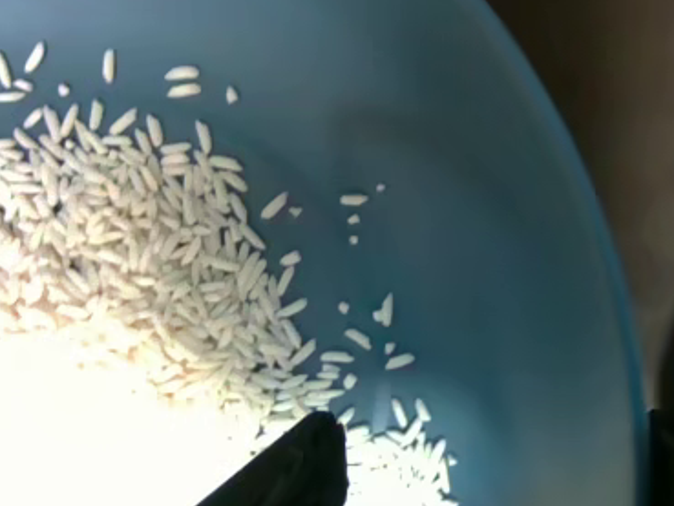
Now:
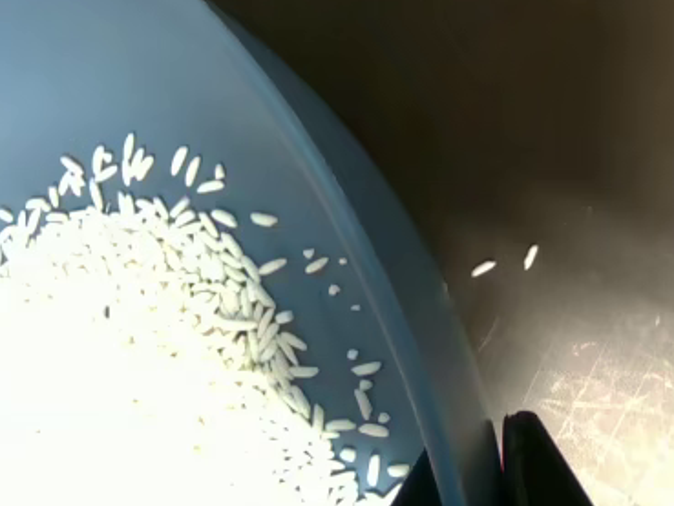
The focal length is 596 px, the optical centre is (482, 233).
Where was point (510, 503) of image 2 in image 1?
on the gripper
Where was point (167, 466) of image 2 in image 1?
out of view
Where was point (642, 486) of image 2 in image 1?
out of view
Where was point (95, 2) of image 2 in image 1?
out of view
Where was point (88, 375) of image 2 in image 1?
out of view
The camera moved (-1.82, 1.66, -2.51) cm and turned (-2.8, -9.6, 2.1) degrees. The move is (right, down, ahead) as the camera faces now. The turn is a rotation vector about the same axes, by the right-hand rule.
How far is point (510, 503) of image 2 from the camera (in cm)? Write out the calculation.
In image 1: it moves with the camera, so can't triangulate
Depth ≈ 7.4 cm
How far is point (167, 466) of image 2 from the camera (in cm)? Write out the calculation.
In image 1: out of view, so can't triangulate
Depth ≈ 13.1 cm
